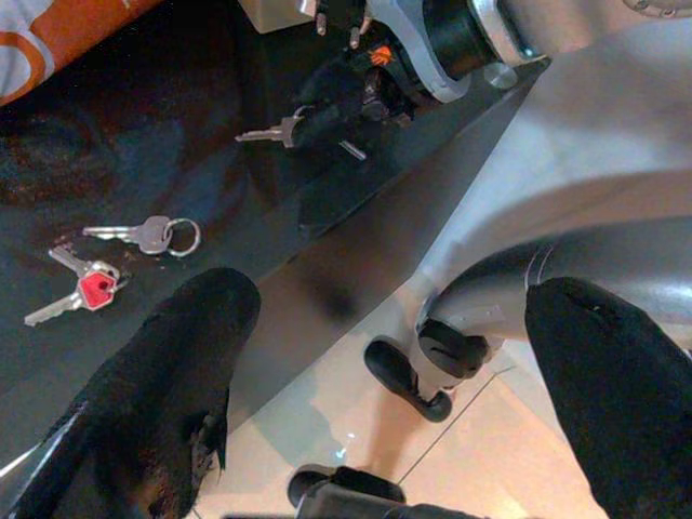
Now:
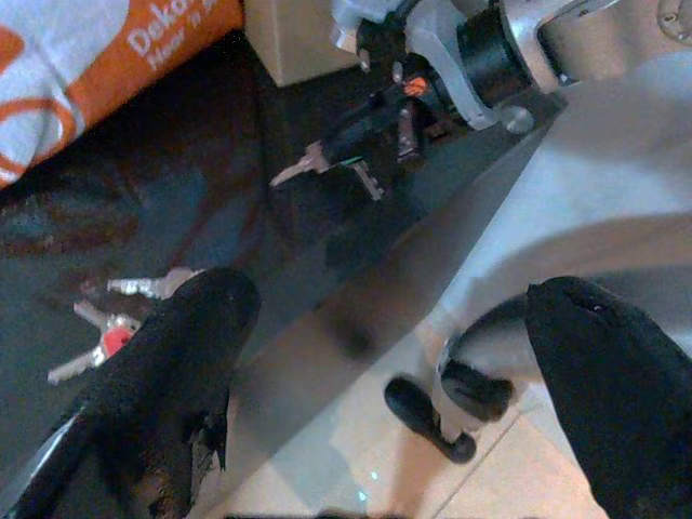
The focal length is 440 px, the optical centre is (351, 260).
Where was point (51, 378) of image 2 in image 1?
[27, 321]
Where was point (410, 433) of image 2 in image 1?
[388, 393]
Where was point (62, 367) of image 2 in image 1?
[38, 310]
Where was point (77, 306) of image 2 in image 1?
[51, 251]
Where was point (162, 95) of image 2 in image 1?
[136, 40]
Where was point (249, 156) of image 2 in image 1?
[228, 106]
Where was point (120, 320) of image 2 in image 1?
[97, 266]
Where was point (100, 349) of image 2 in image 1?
[77, 294]
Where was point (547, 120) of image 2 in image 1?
[529, 77]
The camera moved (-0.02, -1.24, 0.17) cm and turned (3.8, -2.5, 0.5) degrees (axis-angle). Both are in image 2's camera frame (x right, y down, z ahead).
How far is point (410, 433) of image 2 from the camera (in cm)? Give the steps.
Match in image 1: (388, 393)
Lens distortion: small
Without the rotation = (388, 393) rotated by (-3.8, 2.5, -0.5) degrees = (410, 426)
Parallax in y = 426 − 433 = -7 px, too small to triangulate
Estimated depth ≈ 77.8 cm
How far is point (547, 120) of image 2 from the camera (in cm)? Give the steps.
Match in image 1: (529, 77)
Lens distortion: small
Without the rotation = (529, 77) rotated by (-3.8, 2.5, -0.5) degrees = (545, 106)
Parallax in y = 106 − 120 = -14 px
Pixels from centre = 106 − 260 = -154 px
Depth = (focal length × move down − pixels from centre × move ahead) / parallax = (440 × (-1.24) − (-154) × 0.17) / (-14) = (-545.6 − (-26.18)) / (-14) = -519.42 / (-14) = 37.1 cm
